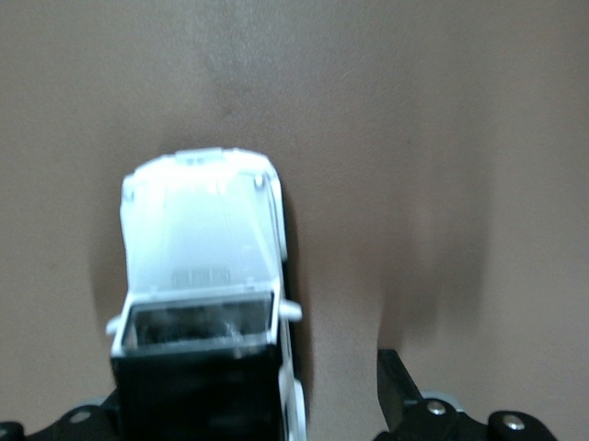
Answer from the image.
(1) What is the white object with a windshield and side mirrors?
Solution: It is a toy vehicle that looks like a jeep.
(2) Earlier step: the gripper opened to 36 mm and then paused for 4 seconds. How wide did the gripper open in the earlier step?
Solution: 36 mm
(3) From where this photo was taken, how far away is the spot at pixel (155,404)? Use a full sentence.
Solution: In this image, the depth of the spot at pixel (155,404) is roughly 0.105 meters.
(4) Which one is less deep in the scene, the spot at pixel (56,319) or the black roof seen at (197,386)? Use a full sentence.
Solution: Comparing the spot at pixel (56,319) with the black roof seen at (197,386), the nearer to the camera is the black roof seen at (197,386).
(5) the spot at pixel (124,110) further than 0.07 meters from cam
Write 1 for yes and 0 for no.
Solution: 1
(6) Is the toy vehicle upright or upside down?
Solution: Upright
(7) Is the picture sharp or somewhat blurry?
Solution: Somewhat blurry
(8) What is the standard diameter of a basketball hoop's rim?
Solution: 18 inches (about 46 cm)
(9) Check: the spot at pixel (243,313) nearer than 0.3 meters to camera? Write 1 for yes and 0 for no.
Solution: 1
